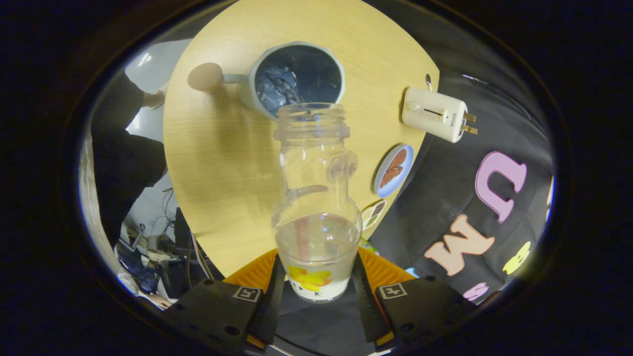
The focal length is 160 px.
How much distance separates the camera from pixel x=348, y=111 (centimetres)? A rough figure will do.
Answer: Roughly 28 cm from the viewpoint.
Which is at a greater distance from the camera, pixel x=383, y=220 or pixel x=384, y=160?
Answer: Pixel x=383, y=220 is more distant.
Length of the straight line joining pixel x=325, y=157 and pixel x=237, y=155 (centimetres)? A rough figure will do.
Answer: It's about 18 cm.
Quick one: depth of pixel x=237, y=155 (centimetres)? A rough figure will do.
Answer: Roughly 21 cm.
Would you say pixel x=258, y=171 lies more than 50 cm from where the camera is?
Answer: no
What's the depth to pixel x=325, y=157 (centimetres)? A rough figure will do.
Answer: Looks like 8 cm.
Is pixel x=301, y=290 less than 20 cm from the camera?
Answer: yes
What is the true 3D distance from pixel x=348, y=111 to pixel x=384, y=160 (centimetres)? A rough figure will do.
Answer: It comes to 20 cm.
